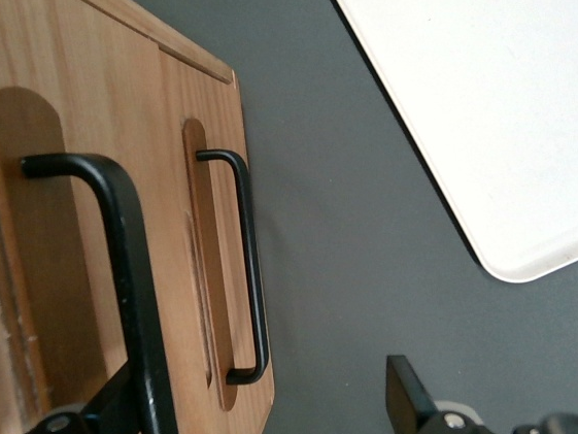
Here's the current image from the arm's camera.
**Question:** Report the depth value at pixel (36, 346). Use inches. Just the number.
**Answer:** 4.7

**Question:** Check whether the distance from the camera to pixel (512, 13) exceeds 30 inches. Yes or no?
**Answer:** No.

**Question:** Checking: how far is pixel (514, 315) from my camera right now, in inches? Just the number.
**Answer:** 14.8

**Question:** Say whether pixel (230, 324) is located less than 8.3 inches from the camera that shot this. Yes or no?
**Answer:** No.

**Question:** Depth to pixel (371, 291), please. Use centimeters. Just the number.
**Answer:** 39.8

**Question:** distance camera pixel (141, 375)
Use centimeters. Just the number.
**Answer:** 12.3

